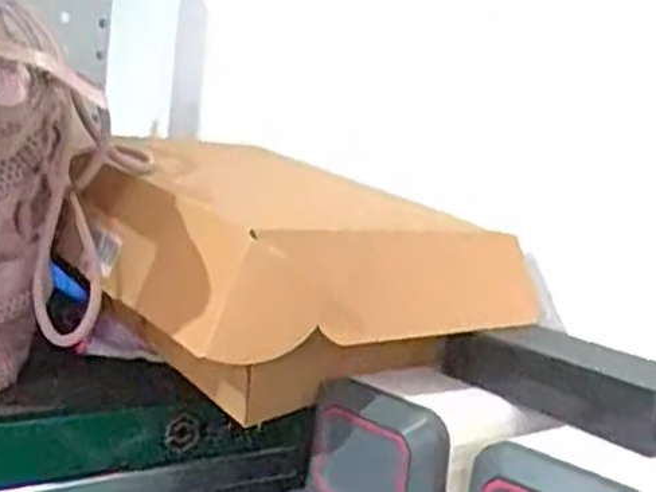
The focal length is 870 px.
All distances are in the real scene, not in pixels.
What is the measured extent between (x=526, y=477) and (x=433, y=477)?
85mm

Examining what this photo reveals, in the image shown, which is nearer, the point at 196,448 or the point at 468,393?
the point at 468,393

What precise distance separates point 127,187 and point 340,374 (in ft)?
0.706

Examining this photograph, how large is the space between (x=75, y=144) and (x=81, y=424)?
20.0 cm

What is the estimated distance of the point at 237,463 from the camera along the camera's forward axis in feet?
2.123

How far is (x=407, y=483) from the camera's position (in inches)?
20.97

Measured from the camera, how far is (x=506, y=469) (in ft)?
1.509

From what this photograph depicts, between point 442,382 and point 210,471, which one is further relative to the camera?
point 210,471

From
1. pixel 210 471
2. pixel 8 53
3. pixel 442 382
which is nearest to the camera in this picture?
pixel 8 53

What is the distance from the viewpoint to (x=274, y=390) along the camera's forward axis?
1.823 feet

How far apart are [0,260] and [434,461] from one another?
290 millimetres

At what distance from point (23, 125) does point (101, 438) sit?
0.756 ft

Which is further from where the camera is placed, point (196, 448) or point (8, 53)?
point (196, 448)

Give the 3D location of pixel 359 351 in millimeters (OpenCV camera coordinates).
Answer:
(20, 67, 552)

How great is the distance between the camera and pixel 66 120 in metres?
0.585

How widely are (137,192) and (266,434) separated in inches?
8.04

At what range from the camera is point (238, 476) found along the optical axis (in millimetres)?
647

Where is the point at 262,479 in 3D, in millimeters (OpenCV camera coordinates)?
(-49, 175, 653)

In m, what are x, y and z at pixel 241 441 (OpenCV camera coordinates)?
(-0.065, 0.147, 0.651)

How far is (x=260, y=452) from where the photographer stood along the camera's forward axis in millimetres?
654

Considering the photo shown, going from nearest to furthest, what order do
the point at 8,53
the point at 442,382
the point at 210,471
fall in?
the point at 8,53, the point at 442,382, the point at 210,471

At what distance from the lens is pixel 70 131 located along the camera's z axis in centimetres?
60.7

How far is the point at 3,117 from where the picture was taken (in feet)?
1.546
